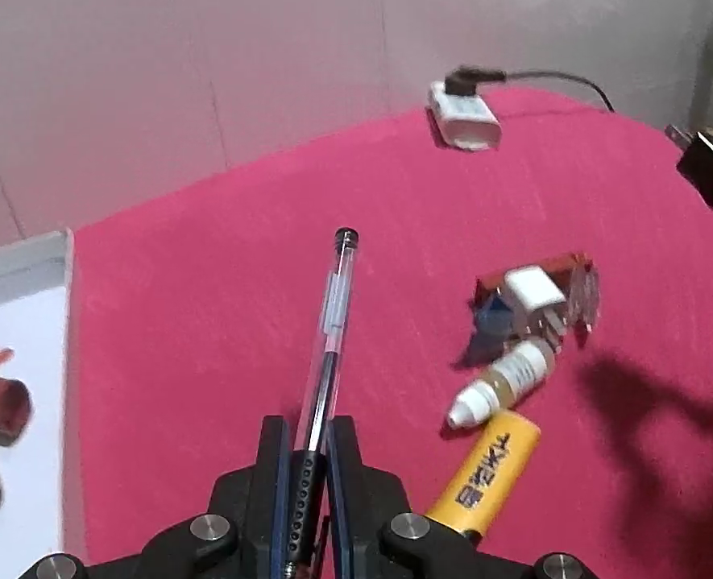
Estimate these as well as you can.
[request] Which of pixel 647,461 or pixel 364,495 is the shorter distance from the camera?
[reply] pixel 364,495
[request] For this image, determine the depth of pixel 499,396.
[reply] 20.6 cm
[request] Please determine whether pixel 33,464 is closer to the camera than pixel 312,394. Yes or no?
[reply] no
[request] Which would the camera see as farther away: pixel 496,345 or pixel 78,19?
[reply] pixel 78,19
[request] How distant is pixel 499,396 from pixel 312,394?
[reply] 10.5 cm
